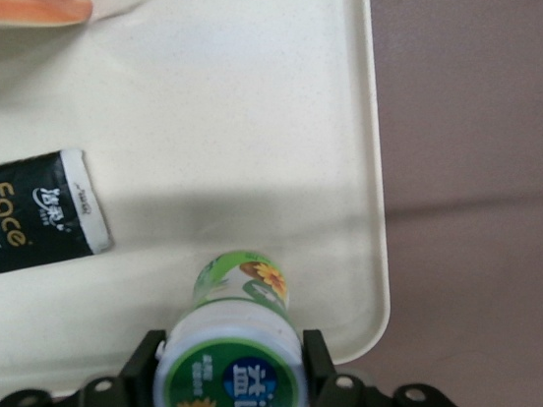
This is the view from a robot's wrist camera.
Input: Where in the image can you see the tray? Answer in JSON.
Output: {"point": [237, 105]}
Input: Give the pixel coordinates of the green gum. Answer in JSON.
Output: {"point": [235, 366]}
Input: What's the distance to the surface at (70, 62) from the camera position? (Unit: cm) Answer in JSON.
Output: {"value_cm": 19.2}
Input: how far between the surface at (400, 36) and the surface at (209, 185)
(Unit: cm) Answer in JSON.
Output: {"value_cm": 12.5}
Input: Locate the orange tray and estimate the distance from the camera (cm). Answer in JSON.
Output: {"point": null, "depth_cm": null}
